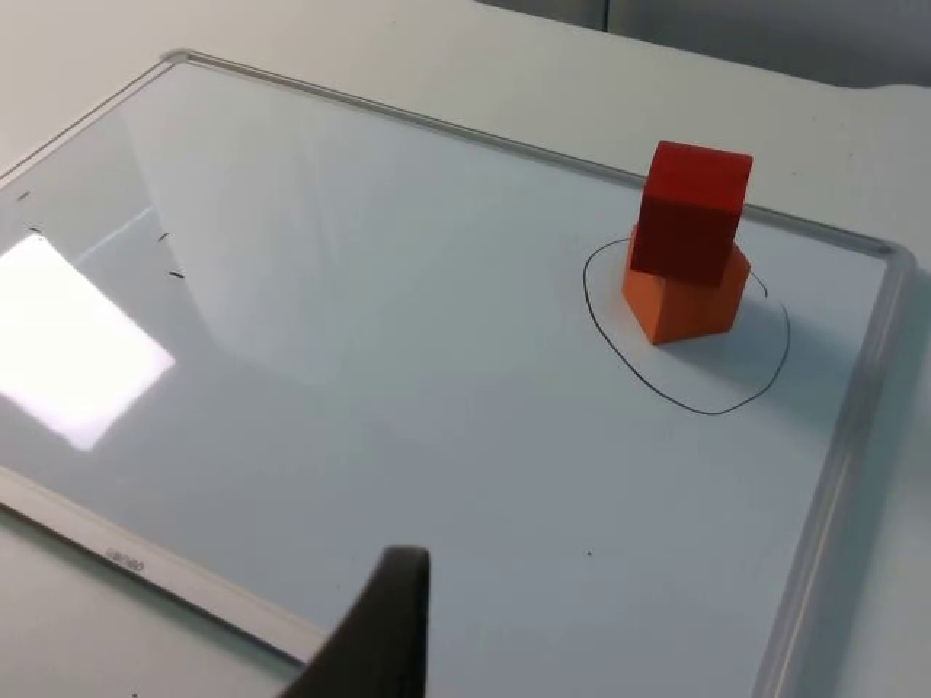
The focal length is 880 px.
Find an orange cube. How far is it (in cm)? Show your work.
Position in the image: (674, 311)
Endpoints: (622, 283), (739, 301)
Apparent size = √((739 − 622)² + (301 − 283)²) = 118 px
Actual size ≈ 6.8 cm
Depth = focal length × actual size ÷ apparent size = 880 × 6.8 ÷ 118 = 50.7 cm
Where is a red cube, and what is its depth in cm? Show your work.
Position in the image: (696, 185)
Endpoints: (676, 280), (703, 149)
Apparent size = √((703 − 676)² + (280 − 149)²) = 134 px
Actual size ≈ 6.8 cm
Depth = focal length × actual size ÷ apparent size = 880 × 6.8 ÷ 134 = 44.7 cm
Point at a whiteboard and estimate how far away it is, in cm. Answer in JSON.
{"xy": [380, 348], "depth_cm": 51.4}
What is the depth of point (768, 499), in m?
0.439
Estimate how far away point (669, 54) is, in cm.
74.2
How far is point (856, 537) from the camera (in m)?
0.428
